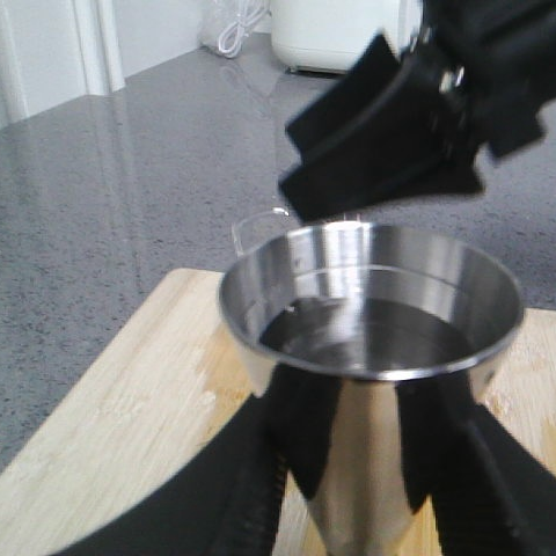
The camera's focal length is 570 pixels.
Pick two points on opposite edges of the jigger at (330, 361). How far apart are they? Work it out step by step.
True span ≈ 4.1 cm
Edge pixels: (220, 301), (458, 431)
Apparent span = sqrt((458 - 220)^2 + (431 - 301)^2) = 271 px
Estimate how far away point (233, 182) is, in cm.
52.3
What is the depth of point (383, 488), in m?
0.088
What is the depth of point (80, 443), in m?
0.231
